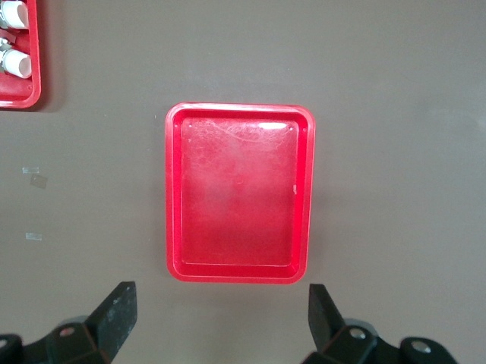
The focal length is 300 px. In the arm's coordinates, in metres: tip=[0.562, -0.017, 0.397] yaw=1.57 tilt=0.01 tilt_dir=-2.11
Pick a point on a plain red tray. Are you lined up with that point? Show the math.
Plain red tray: pixel (240, 159)
Going straight down, the gripper lands at: (238, 190)
Gap right in the image ≈ 0.005 m
Gap up in the image ≈ 0.059 m
Image right, in the arm's axes = (cos(yaw), sin(yaw)) = (cos(1.57), sin(1.57)) = (0.001, 1.000)
Image up, in the arm's axes = (-sin(yaw), cos(yaw)) = (-1.000, 0.001)
Move = gap right × image right + gap up × image up = 0.005 × (0.001, 1.000) + 0.059 × (-1.000, 0.001) = (-0.059, 0.005) m
Target = tip + move = (0.562, -0.017) + (-0.059, 0.005) = (0.503, -0.012) m
Distance to move = √((-0.059)² + 0.005²) = 0.059 m
Lined up (within 0.02 m)? 0.059 ≥ 0.02, so no
